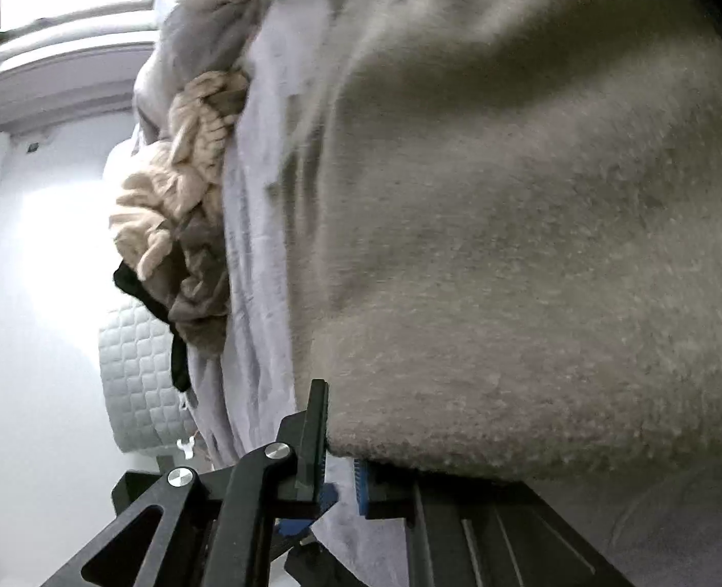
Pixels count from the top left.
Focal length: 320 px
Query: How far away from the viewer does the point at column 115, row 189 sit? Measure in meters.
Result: 0.633 meters
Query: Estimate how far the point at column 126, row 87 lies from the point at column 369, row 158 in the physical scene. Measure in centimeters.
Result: 219.9 centimeters
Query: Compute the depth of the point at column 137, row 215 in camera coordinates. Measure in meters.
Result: 0.596 meters
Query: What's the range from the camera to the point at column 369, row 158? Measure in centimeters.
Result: 13.3 centimeters
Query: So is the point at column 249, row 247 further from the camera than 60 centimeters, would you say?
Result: No
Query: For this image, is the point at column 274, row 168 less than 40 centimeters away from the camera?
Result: Yes
